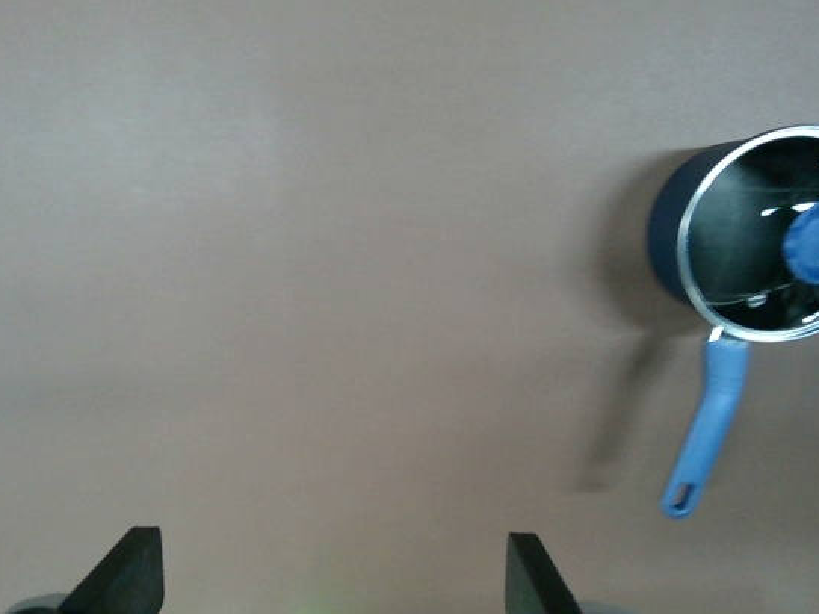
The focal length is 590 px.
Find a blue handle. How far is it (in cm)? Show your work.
Pixel: (724, 353)
Edge pixels: (682, 516), (732, 337)
Apparent size = sqrt((732 - 682)^2 + (516 - 337)^2) = 186 px
Real size: about 16.6 cm
Distance from the camera = focal length * real size / apparent size = 590 * 16.6 / 186 = 52.7 cm
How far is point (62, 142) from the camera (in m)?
0.555
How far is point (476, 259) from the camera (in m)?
0.568
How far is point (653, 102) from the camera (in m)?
0.525
